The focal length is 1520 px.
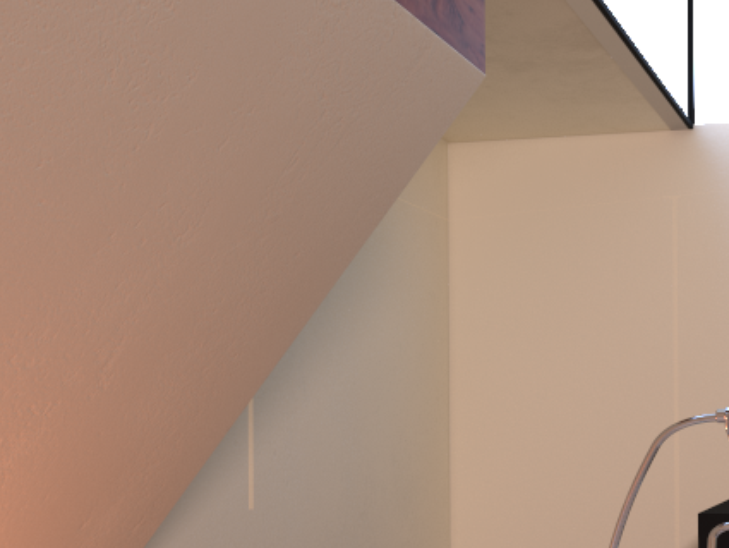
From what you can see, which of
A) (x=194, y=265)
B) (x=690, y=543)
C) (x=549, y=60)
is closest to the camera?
(x=194, y=265)

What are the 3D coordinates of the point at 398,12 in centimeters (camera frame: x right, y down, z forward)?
(5, -35, 209)

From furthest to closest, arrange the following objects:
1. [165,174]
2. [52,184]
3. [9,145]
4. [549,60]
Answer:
1. [549,60]
2. [165,174]
3. [52,184]
4. [9,145]

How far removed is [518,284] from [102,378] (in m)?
2.98

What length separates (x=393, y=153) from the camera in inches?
93.7

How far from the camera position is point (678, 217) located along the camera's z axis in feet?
15.7

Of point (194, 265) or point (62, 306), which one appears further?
point (194, 265)

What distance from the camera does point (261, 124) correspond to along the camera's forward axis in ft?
6.49

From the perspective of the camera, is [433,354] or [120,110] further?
[433,354]

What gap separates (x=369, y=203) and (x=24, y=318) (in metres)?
0.76

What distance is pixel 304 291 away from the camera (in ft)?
8.02

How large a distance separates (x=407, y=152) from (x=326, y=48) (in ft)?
1.49

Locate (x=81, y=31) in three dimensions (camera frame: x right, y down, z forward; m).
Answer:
(-0.28, -0.24, 1.56)

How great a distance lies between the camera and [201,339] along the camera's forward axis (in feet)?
7.37

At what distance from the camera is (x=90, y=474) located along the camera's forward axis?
224cm

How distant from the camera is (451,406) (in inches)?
195

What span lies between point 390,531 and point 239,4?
2.82m

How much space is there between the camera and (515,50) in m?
3.82

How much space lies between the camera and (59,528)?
227 cm

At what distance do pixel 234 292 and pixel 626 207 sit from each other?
9.21 feet

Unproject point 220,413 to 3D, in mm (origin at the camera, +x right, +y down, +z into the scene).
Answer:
(-234, 227, 2491)

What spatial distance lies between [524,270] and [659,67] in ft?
2.67

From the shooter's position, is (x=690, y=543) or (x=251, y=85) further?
(x=690, y=543)
